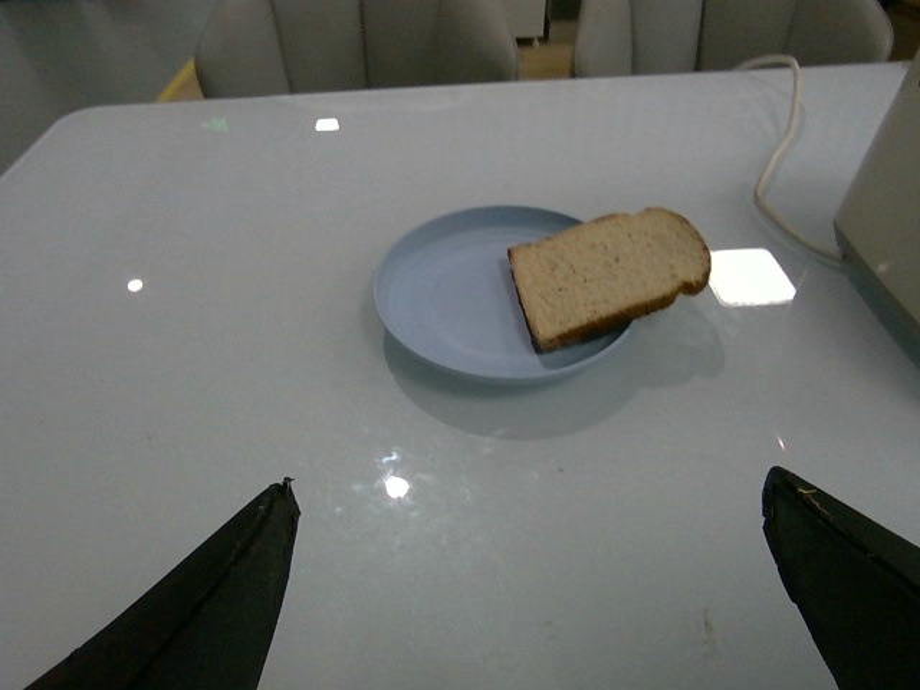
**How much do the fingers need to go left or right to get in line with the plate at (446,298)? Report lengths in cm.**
Left: 2.0 cm.

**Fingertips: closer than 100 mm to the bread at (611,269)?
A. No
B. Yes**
A

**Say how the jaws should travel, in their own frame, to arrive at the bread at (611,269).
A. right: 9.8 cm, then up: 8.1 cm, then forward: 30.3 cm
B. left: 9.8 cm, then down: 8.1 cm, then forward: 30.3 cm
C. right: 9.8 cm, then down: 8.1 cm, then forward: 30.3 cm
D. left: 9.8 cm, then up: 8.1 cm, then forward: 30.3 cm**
C

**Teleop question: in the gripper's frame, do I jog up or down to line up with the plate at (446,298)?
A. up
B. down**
B

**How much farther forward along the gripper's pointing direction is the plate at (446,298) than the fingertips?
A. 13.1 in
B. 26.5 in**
A

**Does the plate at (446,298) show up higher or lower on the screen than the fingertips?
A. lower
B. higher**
B

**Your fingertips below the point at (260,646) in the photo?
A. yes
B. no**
B

